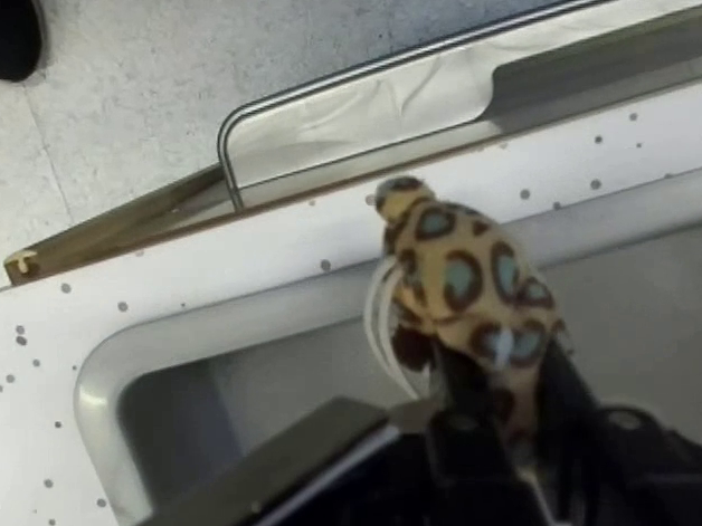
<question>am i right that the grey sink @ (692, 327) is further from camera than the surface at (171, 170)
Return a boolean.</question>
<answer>False</answer>
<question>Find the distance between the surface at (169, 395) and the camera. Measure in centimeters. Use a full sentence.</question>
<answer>The camera sees the surface at (169, 395) at a depth of 28.0 centimeters.</answer>
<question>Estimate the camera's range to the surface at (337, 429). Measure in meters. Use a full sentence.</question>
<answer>The camera sees the surface at (337, 429) at a depth of 0.120 meters.</answer>
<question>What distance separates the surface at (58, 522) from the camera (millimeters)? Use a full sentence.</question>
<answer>Along the camera's viewing axis, the surface at (58, 522) is 262 millimeters out.</answer>
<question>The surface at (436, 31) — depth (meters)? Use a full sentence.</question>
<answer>Along the camera's viewing axis, the surface at (436, 31) is 0.752 meters out.</answer>
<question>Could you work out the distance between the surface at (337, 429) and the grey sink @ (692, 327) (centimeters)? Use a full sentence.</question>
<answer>The direct distance between the surface at (337, 429) and the grey sink @ (692, 327) works out to 21.3 centimeters.</answer>
